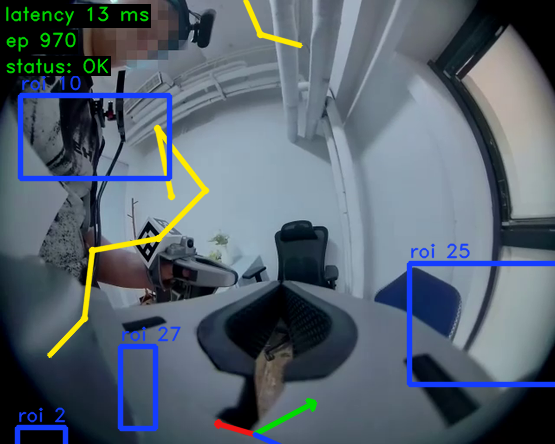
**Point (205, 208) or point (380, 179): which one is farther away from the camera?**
point (205, 208)

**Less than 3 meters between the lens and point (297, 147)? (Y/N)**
Y

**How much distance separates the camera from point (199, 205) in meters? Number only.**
1.51

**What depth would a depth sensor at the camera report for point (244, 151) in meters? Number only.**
1.45

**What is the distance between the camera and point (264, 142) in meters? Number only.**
1.43

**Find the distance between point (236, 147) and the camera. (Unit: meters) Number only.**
1.46

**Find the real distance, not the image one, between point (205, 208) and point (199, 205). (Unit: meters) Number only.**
0.11

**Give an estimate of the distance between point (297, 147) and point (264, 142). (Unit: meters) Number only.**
0.40

